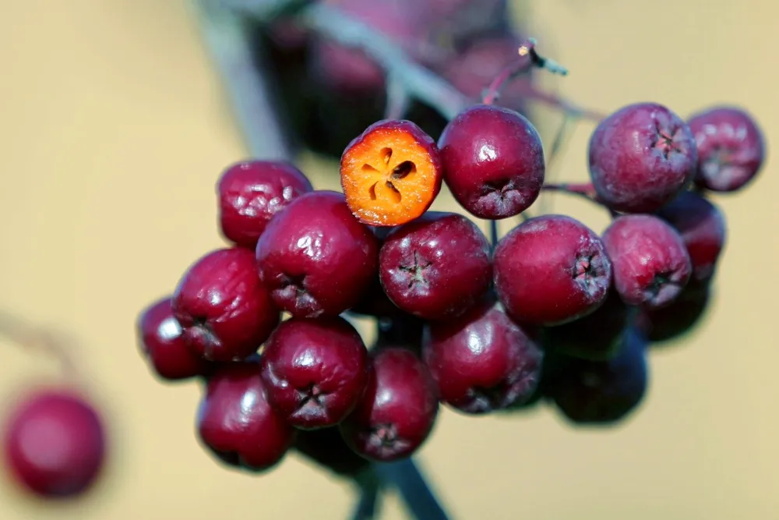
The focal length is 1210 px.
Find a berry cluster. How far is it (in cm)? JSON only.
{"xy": [443, 281], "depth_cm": 9.7}
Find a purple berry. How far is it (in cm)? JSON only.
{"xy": [317, 256], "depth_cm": 9.6}
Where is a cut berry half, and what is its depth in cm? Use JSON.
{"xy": [390, 173], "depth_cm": 9.5}
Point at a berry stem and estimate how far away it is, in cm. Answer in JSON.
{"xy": [520, 68], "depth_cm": 10.8}
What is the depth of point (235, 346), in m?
0.101
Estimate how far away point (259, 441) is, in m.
0.105
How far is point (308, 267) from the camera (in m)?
0.096
